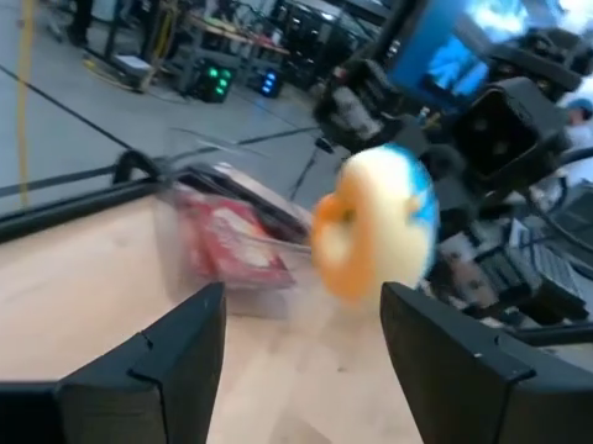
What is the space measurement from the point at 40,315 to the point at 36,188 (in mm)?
1966

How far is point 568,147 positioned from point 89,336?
0.36m

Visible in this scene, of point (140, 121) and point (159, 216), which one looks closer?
point (159, 216)

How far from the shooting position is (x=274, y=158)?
385.9cm

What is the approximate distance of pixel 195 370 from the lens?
0.243 ft

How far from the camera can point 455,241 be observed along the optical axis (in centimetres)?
25.6

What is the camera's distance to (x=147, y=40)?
172.47 inches

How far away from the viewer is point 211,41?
15.440 feet

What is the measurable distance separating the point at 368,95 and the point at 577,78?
0.470 feet

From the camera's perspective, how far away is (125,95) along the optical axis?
3.75 meters

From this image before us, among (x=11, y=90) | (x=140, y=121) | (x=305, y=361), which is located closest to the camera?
(x=305, y=361)

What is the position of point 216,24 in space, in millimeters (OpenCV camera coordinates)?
(-929, -2299, 4591)

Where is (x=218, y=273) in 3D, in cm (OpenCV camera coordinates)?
(-8.2, 5.3, 41.1)

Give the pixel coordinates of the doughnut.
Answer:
[373, 222]

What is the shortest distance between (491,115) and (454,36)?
0.85 metres

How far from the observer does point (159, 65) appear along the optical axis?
4.53 m

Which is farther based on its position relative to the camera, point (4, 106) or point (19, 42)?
point (19, 42)

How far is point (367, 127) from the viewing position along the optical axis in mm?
280
